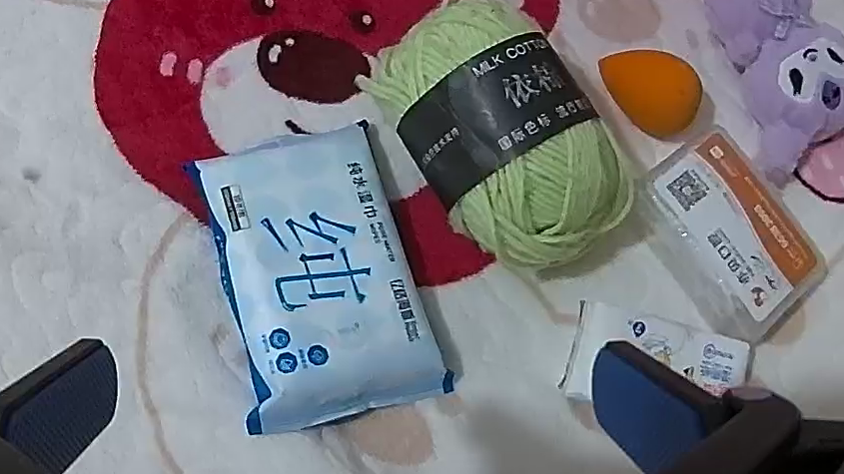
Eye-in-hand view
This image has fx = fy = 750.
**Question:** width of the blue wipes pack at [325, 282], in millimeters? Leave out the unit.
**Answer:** 75

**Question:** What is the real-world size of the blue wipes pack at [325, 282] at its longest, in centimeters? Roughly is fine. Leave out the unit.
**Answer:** 12

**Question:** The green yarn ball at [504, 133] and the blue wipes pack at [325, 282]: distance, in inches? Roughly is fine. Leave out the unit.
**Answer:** 4

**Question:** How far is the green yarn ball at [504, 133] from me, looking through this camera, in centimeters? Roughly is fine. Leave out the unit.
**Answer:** 28

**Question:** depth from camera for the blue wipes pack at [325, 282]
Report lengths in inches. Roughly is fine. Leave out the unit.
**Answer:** 12

